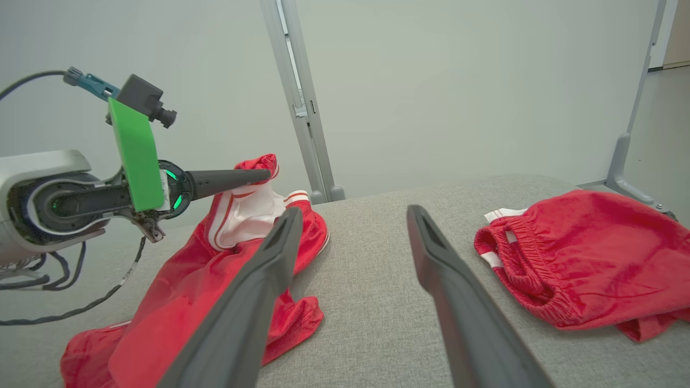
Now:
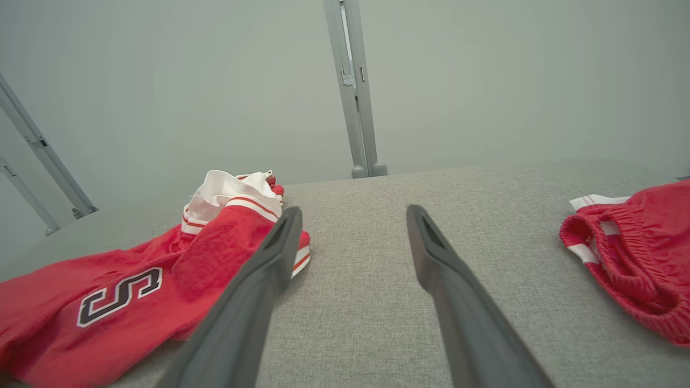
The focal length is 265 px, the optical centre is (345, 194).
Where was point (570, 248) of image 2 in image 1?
[482, 255]
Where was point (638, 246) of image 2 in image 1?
[531, 250]
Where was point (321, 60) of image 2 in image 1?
[273, 95]
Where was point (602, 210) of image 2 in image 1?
[505, 222]
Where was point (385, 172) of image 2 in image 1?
[342, 196]
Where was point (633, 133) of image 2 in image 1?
[551, 147]
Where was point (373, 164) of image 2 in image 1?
[331, 188]
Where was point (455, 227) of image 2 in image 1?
[393, 245]
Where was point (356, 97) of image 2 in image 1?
[308, 123]
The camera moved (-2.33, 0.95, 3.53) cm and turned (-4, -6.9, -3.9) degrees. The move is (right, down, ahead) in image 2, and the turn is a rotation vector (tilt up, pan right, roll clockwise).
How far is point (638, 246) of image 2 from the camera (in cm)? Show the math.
Same point in image 1: (531, 250)
Lens distortion: too large to triangulate
Depth: about 19.3 cm
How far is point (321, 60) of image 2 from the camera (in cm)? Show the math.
Same point in image 1: (273, 95)
Lens distortion: small
Without the rotation = (273, 95) rotated by (4, 6.9, 3.9) degrees = (312, 72)
Parallax in y = 72 - 60 = 12 px
Pixels from centre = 72 - 194 = -122 px
Depth = (focal length * move down - pixels from centre * move ahead) / parallax = (265 * 0.95 - (-122) * 3.53) / 12 = (251.75 - (-430.66)) / 12 = 682.41 / 12 = 56.9 cm
